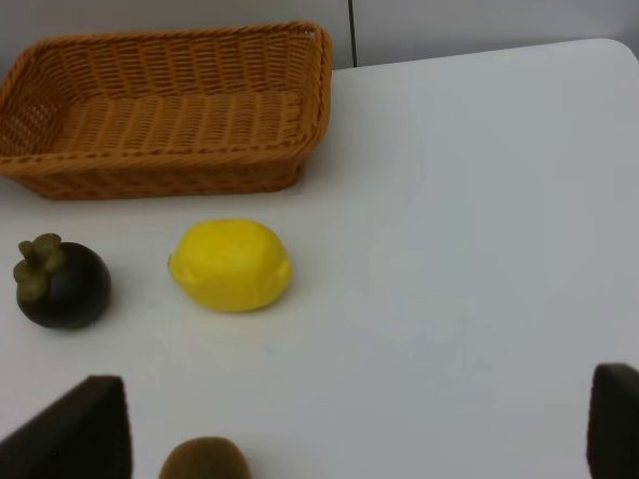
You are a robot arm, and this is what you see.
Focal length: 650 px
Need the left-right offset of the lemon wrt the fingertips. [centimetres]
left by 7.3 centimetres
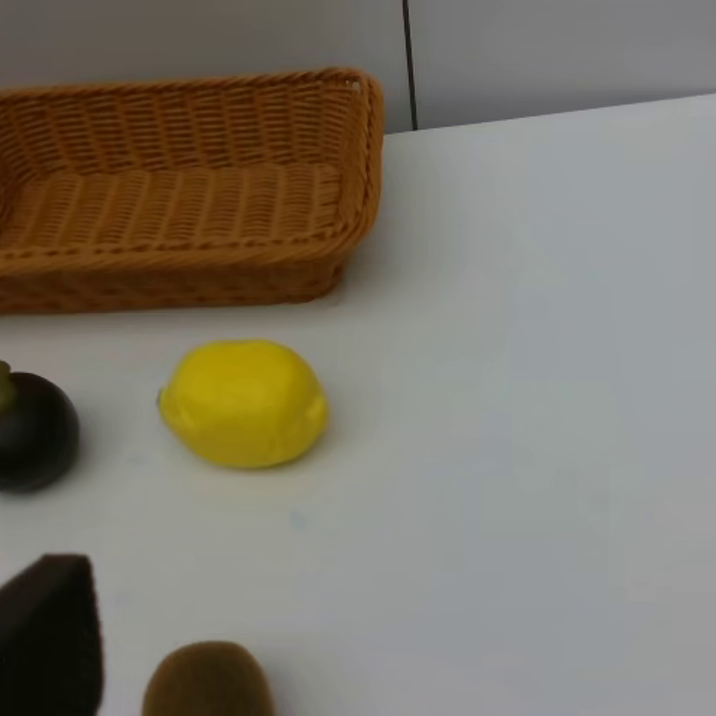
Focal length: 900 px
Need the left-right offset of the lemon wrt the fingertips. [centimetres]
left by 7.2 centimetres
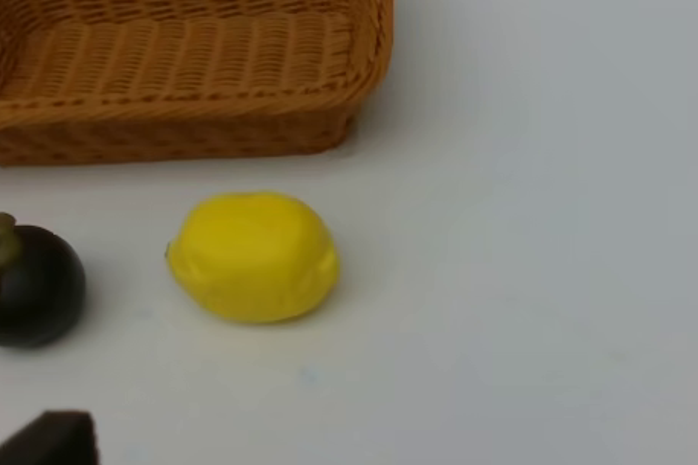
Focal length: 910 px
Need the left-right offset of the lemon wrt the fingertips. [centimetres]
left by 6.9 centimetres
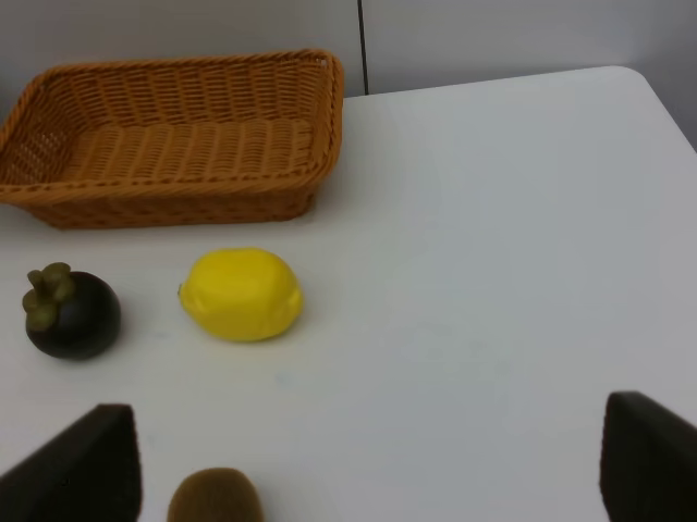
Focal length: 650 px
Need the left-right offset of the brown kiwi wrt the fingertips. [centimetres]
left by 7.2 centimetres
